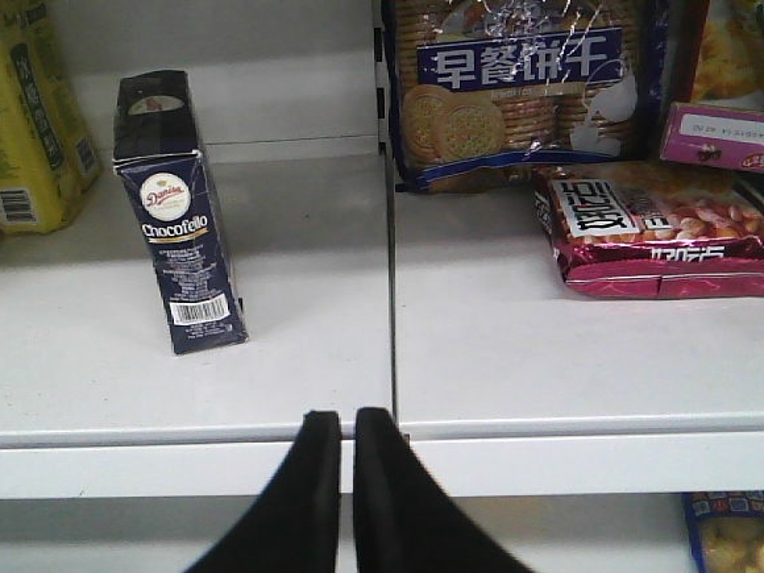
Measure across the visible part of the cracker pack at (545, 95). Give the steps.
Actual size ≈ 18.4 cm
Edges: (393, 95), (650, 95)
Size in the image = 650 − 393 = 257 px
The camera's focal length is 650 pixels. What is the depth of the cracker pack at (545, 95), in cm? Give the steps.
Distance from the camera = focal length × actual size / size in the image = 650 × 18.4 / 257 = 46.5 cm
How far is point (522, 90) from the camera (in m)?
0.461
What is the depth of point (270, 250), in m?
0.467
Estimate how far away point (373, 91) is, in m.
0.565
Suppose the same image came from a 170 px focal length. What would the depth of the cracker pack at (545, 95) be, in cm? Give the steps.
Distance from the camera = focal length × actual size / size in the image = 170 × 18.4 / 257 = 12.2 cm
